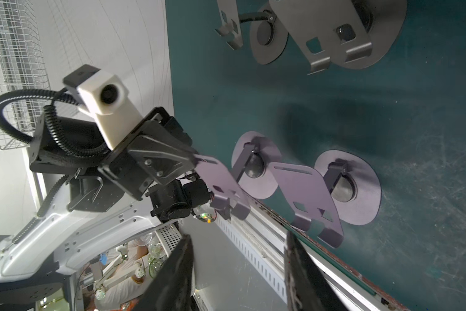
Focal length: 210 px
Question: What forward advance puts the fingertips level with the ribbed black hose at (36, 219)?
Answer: 0.164 m

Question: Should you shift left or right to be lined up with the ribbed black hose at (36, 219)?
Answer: left

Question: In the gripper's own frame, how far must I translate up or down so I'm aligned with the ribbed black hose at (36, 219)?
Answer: 0.173 m down

